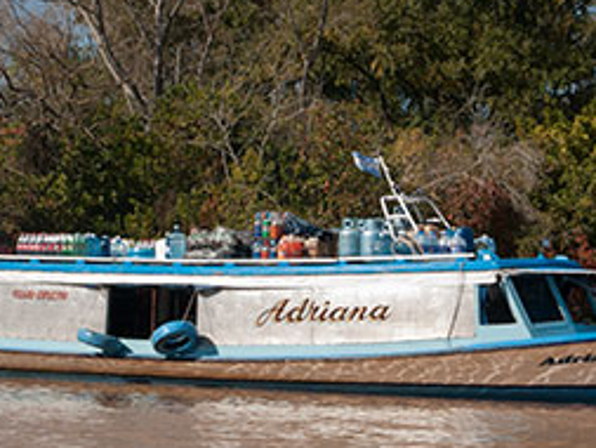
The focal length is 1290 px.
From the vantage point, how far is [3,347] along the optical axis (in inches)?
788

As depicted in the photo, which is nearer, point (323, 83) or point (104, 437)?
point (104, 437)

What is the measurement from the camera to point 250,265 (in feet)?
60.7

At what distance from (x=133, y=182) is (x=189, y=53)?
754cm

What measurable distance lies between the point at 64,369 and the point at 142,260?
2.08m

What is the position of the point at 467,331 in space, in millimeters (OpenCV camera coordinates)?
(2212, 1398, 16895)

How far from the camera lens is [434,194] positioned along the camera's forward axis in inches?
1025

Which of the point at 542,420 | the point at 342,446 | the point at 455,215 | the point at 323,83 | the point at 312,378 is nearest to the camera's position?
the point at 342,446

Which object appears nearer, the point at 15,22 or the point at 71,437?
the point at 71,437

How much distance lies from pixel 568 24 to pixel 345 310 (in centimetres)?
1371

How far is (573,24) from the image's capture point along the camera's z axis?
29.0m

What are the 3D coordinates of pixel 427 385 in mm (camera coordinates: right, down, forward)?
(1713, 2134, 17134)

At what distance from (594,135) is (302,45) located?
24.1 feet

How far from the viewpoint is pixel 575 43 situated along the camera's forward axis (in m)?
29.3

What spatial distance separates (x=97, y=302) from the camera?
64.0ft

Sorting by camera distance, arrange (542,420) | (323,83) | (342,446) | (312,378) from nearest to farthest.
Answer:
(342,446) → (542,420) → (312,378) → (323,83)

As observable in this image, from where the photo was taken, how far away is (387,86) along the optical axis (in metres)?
30.8

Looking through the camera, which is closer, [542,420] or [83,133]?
[542,420]

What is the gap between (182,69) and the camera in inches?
1375

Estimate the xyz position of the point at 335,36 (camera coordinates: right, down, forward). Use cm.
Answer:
(90, -448, 3092)

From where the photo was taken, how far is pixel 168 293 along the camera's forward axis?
19.6 meters

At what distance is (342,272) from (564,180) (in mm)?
10486

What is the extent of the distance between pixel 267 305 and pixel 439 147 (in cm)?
1014
